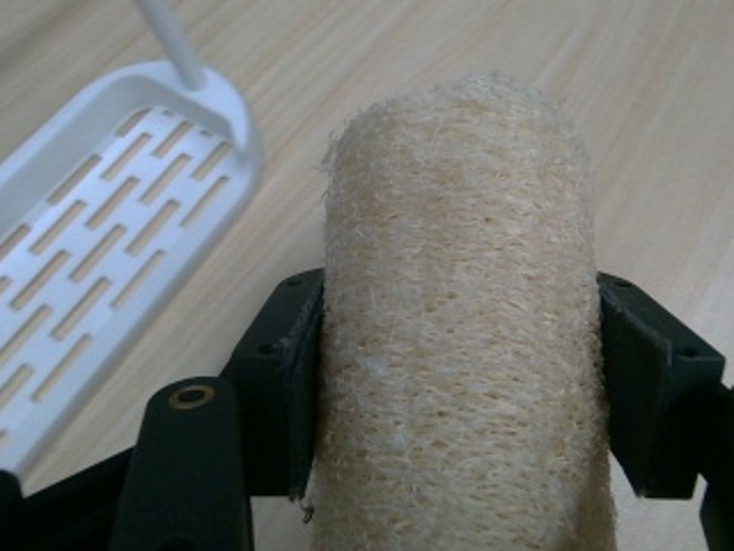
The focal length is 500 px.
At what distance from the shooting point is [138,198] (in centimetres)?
17.0

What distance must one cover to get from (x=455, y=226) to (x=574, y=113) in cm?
13.6

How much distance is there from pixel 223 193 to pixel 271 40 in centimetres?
7.2

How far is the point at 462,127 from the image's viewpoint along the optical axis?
63 mm

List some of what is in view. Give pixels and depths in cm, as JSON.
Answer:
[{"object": "loofah sponge", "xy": [457, 334], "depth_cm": 5.8}, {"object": "white rack", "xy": [69, 246], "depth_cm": 16.6}]

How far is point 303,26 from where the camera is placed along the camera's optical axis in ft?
0.64

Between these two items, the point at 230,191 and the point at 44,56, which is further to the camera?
the point at 44,56

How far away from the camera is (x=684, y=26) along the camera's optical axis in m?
0.18

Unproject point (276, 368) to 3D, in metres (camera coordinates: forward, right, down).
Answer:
(0.066, -0.012, 0.012)

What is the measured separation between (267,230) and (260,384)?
0.336 feet

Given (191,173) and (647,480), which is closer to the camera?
(647,480)

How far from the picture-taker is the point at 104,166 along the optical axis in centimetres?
17.7

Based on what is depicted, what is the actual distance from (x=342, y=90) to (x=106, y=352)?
0.380 ft

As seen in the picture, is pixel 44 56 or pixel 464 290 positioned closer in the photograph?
pixel 464 290

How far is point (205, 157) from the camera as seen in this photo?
174 millimetres

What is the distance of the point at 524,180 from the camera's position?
2.45 inches

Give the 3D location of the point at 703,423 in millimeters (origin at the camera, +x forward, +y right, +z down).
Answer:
(63, 45, 20)

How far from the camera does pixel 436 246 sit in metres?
0.06
